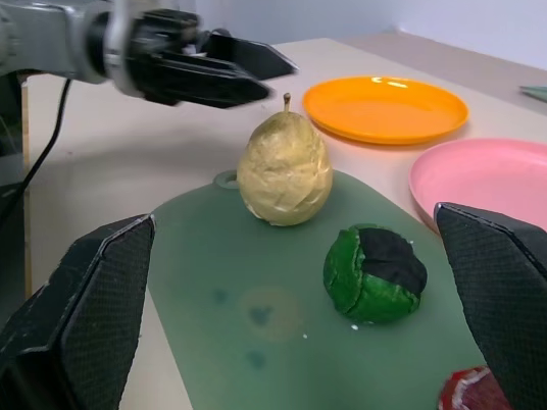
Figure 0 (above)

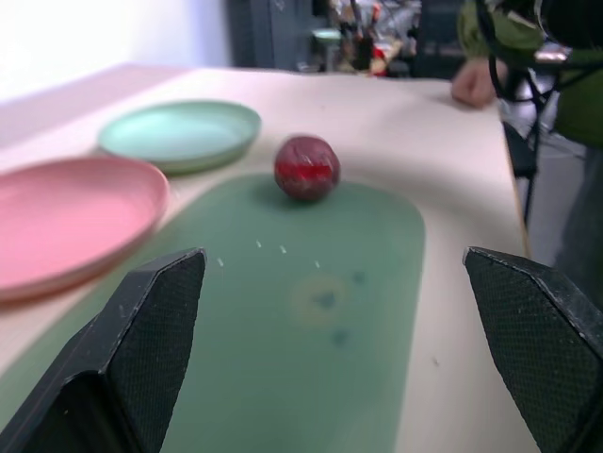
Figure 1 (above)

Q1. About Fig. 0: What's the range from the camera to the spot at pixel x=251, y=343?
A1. 23.4 cm

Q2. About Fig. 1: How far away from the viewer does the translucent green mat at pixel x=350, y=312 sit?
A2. 23.5 cm

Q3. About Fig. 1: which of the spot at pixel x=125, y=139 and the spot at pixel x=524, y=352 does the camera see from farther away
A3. the spot at pixel x=125, y=139

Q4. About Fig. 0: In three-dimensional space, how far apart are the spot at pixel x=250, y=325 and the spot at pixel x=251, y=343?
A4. 1.3 cm

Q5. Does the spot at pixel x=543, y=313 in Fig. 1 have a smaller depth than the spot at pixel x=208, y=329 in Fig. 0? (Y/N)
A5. Y

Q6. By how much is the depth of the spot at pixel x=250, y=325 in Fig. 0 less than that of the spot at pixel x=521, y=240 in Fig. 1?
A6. 4.6 cm

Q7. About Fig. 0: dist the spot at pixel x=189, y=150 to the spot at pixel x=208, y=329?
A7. 24.0 cm

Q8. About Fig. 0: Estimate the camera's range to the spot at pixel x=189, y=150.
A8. 43.3 cm

